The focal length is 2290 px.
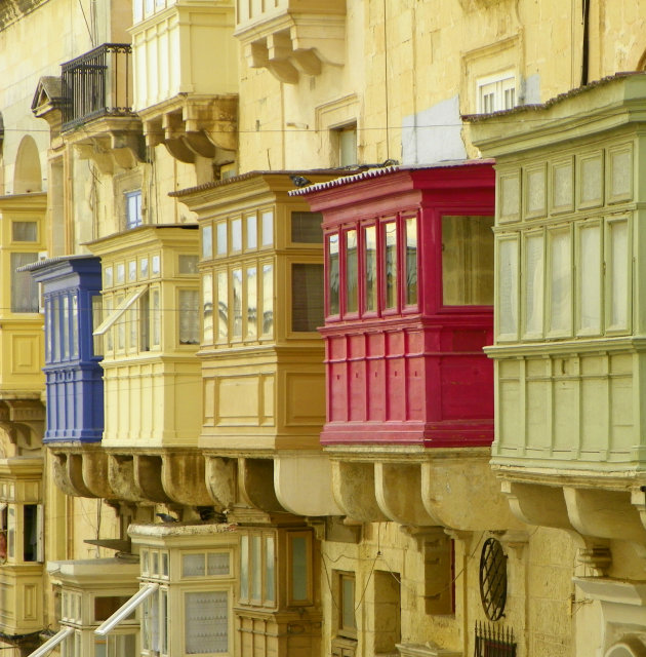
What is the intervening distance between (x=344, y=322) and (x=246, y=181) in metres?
2.92

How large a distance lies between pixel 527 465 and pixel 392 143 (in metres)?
7.18

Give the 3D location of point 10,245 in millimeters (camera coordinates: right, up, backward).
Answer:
(-4846, 1281, -35562)

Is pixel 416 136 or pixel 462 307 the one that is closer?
pixel 462 307

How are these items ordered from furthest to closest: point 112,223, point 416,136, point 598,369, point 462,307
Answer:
point 112,223 > point 416,136 > point 462,307 > point 598,369

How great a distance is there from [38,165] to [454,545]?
18.4m

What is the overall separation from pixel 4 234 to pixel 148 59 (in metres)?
7.19

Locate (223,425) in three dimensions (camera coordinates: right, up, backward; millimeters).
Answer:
(-1066, -1034, -24438)

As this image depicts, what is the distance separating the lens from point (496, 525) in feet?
66.2

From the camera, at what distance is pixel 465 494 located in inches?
787

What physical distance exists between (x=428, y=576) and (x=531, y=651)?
2.36 meters

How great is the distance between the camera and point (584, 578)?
60.1 ft

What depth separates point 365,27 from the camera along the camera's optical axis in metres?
24.9

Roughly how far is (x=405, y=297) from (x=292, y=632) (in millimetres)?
6223

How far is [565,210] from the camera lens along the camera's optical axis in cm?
1714

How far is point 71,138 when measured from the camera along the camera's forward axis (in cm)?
3300

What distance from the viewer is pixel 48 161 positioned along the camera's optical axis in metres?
36.3

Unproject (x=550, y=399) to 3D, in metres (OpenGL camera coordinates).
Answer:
(1.71, -0.54, -17.22)

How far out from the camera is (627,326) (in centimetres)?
1612

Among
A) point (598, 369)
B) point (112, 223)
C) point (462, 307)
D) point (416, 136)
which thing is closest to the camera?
point (598, 369)

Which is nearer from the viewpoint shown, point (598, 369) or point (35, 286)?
point (598, 369)

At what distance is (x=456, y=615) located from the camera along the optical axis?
885 inches

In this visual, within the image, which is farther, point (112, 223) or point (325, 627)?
point (112, 223)
